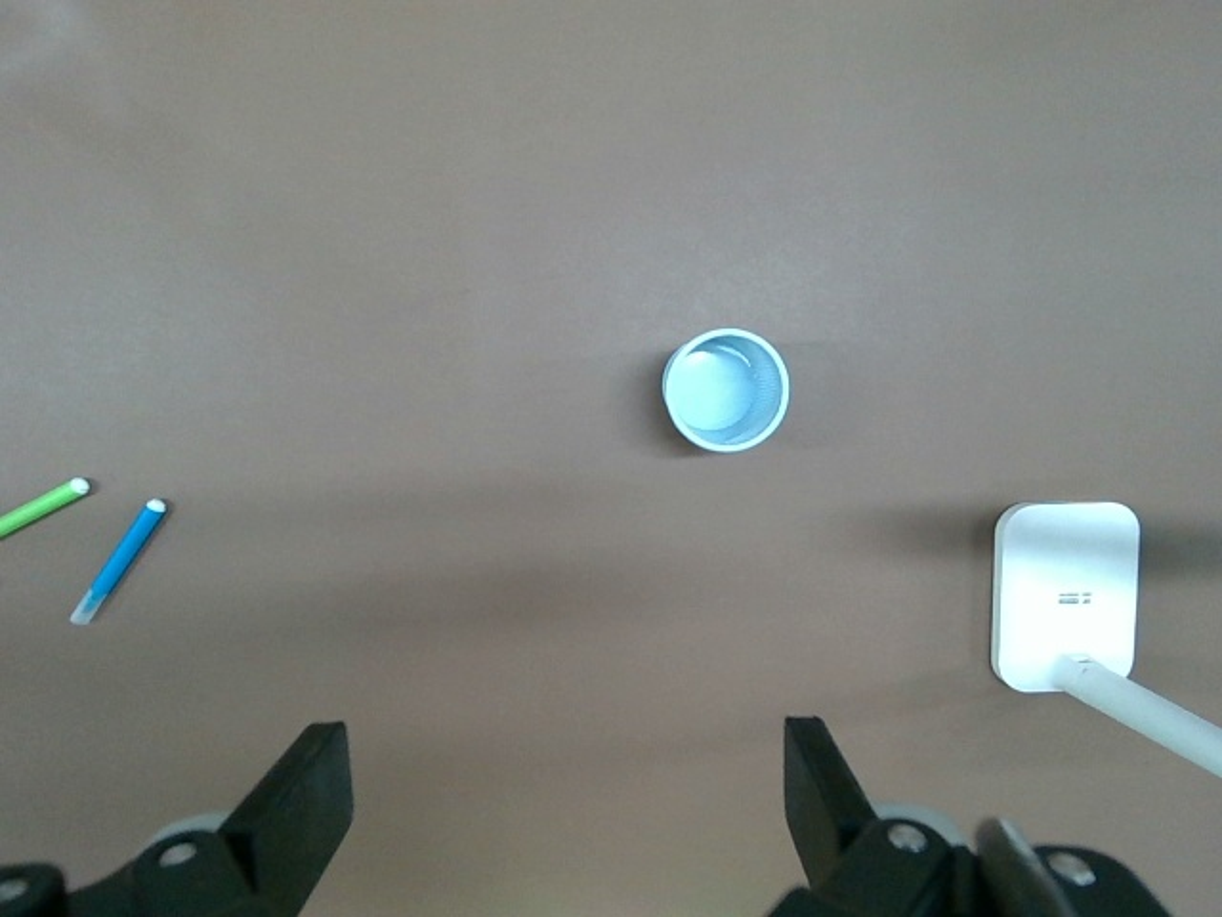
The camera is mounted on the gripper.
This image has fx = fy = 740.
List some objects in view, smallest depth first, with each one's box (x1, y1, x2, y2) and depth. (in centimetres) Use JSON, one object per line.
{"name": "light blue cup", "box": [663, 329, 789, 453], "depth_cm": 62.9}
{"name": "green marker", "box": [0, 478, 90, 539], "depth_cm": 63.1}
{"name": "blue marker", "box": [71, 499, 166, 625], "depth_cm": 63.5}
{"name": "white desk lamp", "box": [991, 502, 1222, 776], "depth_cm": 63.8}

